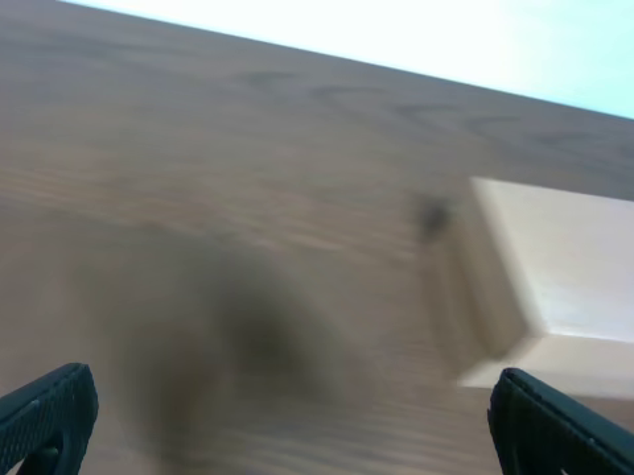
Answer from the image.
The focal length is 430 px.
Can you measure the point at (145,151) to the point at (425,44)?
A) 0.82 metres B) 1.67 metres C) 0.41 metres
C) 0.41 metres
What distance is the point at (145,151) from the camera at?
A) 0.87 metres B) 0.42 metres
B) 0.42 metres
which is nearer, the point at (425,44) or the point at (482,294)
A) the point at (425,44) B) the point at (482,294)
B) the point at (482,294)
